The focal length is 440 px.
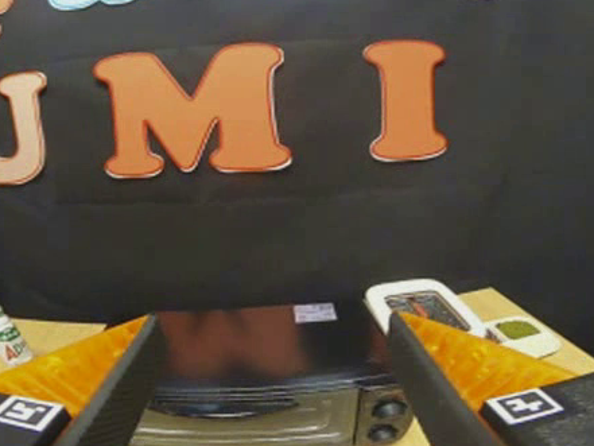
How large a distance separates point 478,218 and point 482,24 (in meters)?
0.479

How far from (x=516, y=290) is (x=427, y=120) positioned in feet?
1.662

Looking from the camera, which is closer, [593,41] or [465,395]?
[465,395]

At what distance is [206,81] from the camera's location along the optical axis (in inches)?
31.13

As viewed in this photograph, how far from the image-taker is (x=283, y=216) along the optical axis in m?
0.870

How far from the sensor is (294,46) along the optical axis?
30.84 inches

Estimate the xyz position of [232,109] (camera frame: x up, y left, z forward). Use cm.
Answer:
(24.6, 12.3, 80.7)

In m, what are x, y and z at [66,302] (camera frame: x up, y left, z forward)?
(-0.227, 0.526, 0.912)

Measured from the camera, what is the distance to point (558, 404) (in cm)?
7.7

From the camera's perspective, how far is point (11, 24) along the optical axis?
0.731m

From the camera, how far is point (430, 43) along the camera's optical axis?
2.597 feet

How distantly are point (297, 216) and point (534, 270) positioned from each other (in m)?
0.584

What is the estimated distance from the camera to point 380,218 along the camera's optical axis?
88.0 centimetres

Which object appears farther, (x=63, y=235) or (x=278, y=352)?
(x=63, y=235)

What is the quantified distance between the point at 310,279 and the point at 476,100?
1.798 ft

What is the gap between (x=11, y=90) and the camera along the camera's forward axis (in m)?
0.777

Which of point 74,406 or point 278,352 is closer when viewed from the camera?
point 74,406
